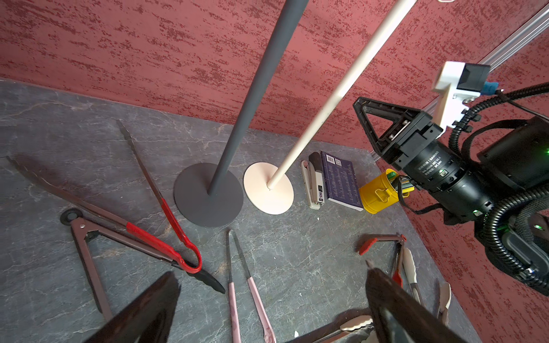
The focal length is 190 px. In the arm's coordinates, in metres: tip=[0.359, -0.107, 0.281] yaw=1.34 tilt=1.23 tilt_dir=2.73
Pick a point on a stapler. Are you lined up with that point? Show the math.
Stapler: at (315, 187)
Going straight down, the gripper lands at: (187, 325)
Offset right in the image ≈ 0.243 m
Offset up in the image ≈ 0.281 m
Image right, in the arm's axes = (cos(yaw), sin(yaw)) = (cos(1.34), sin(1.34)) = (0.229, 0.973)
Image up, in the arm's axes = (-sin(yaw), cos(yaw)) = (-0.973, 0.229)
Move = offset right × image right + offset up × image up = 0.243 × (0.229, 0.973) + 0.281 × (-0.973, 0.229) = (-0.218, 0.301) m
Target = tip + move = (0.359, -0.107) + (-0.218, 0.301) = (0.141, 0.194) m
Length of the move = √((-0.218)² + 0.301²) = 0.372 m
Lined up (within 0.02 m)? 0.372 ≥ 0.02, so no
